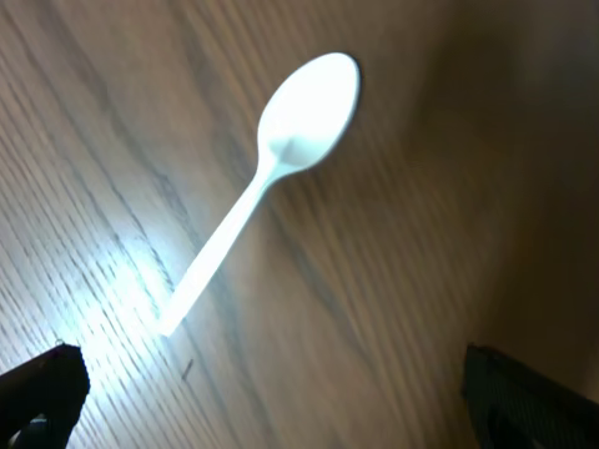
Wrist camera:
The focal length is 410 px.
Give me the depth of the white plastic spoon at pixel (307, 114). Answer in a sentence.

The camera sees the white plastic spoon at pixel (307, 114) at a depth of 19.7 centimeters.

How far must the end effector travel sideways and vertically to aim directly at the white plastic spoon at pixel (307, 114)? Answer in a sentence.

The horizontal and vertical correction to target the white plastic spoon at pixel (307, 114) is 1.9 centimeters right and 3.4 centimeters up.

